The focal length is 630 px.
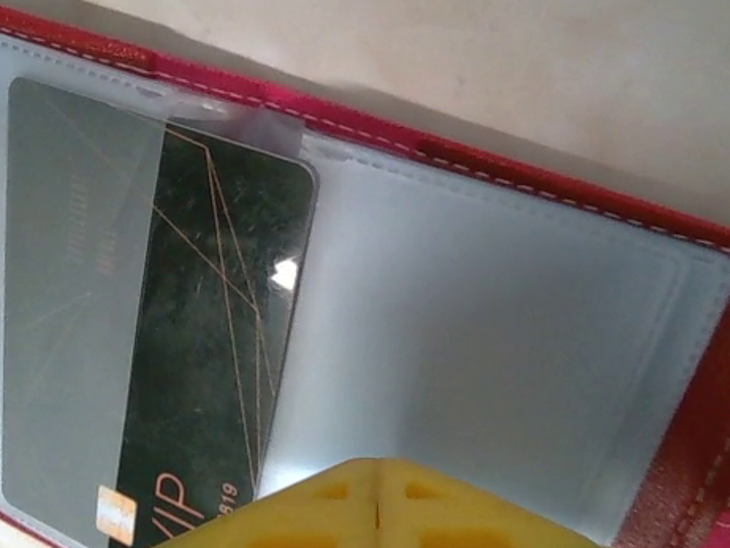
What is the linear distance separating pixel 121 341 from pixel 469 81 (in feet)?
0.241

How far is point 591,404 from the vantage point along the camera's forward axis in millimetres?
91

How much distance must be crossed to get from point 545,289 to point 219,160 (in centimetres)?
5.2

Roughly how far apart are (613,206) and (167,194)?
6.7 cm

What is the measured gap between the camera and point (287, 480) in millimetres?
109

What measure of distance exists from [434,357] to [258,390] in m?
0.031

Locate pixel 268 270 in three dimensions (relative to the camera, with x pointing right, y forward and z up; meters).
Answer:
(-0.015, 0.098, 0.001)

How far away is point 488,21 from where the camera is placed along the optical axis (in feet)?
0.273

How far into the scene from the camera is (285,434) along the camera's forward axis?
4.18 inches

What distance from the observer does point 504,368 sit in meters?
0.093

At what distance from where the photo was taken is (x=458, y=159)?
8.8 cm

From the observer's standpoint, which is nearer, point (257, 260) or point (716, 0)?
point (716, 0)

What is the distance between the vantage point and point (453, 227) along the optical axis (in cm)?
9.0

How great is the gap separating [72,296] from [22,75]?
38mm

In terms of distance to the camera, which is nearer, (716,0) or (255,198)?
(716,0)

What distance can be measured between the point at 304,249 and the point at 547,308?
37mm

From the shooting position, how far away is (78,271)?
0.109 metres

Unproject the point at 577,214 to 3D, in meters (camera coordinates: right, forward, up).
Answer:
(0.029, 0.085, 0.008)

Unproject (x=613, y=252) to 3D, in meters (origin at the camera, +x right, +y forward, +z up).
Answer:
(0.034, 0.085, 0.003)

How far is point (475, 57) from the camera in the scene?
0.085m
